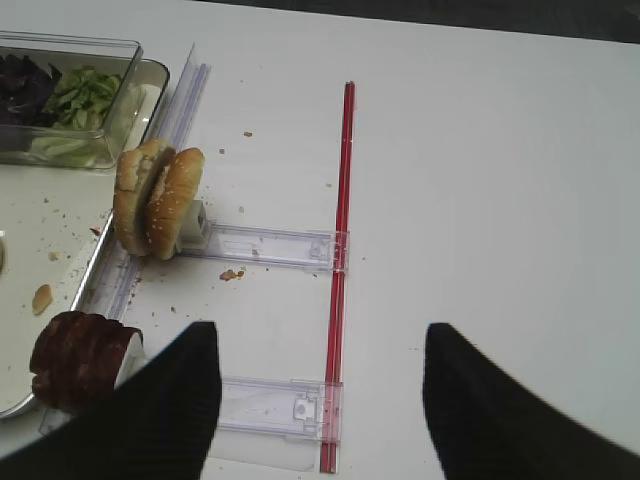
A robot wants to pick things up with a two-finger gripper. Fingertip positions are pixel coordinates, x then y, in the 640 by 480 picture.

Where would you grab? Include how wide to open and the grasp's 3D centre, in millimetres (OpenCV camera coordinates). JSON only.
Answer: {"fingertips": [[112, 184], [216, 200]], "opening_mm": 76, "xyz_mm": [-115, -23, 355]}

